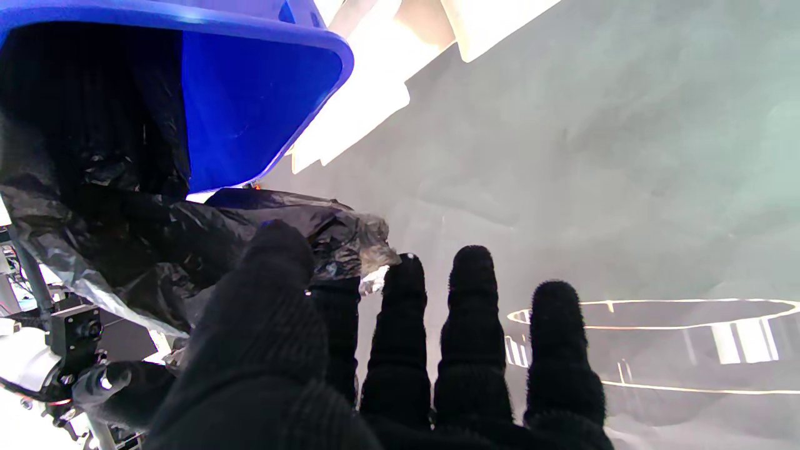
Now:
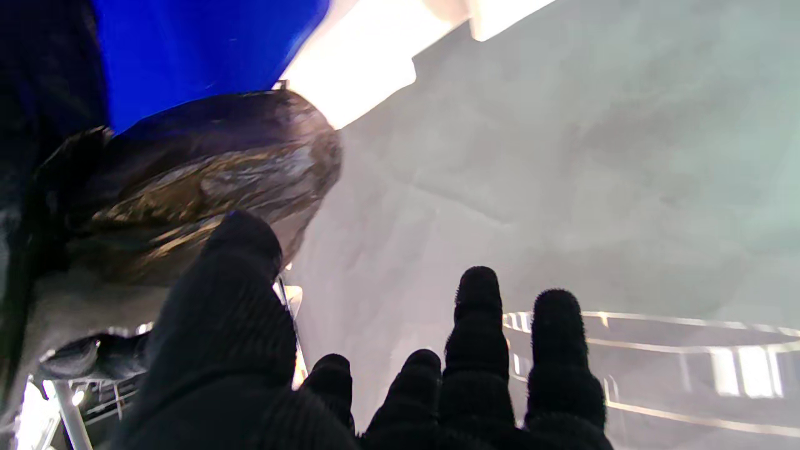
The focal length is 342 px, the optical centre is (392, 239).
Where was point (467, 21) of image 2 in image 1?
[454, 45]
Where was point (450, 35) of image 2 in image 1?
[438, 59]
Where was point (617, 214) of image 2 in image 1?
[611, 208]
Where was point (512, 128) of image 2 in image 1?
[506, 138]
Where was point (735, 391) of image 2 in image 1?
[736, 359]
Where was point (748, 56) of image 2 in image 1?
[711, 58]
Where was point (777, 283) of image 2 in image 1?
[761, 258]
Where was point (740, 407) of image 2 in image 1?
[743, 373]
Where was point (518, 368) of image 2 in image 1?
hidden
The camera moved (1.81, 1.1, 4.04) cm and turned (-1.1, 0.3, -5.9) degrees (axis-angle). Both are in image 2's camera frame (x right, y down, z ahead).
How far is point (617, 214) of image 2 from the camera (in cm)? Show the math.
In image 1: (611, 208)
Lens distortion: small
With the camera's turn undone = (611, 208) rotated by (1.1, -0.3, 5.9) degrees = (611, 224)
Parallax in y = 224 - 214 = 10 px
Pixels from centre = 224 - 239 = -15 px
Depth = (focal length * move down - pixels from centre * move ahead) / parallax = (342 * 1.1 - (-15) * 4.04) / 10 = (376.2 - (-60.6)) / 10 = 436.8 / 10 = 43.7 cm
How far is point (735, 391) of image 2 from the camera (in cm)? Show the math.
In image 1: (736, 359)
Lens distortion: small
With the camera's turn undone = (736, 359) rotated by (1.1, -0.3, 5.9) degrees = (716, 385)
Parallax in x = 716 - 735 = -19 px
Pixels from centre = 716 - 392 = 324 px
Depth = (focal length * move right - pixels from centre * move ahead) / parallax = (342 * 1.81 - 324 * 4.04) / (-19) = (619.02 - 1308.96) / (-19) = -689.94 / (-19) = 36.3 cm
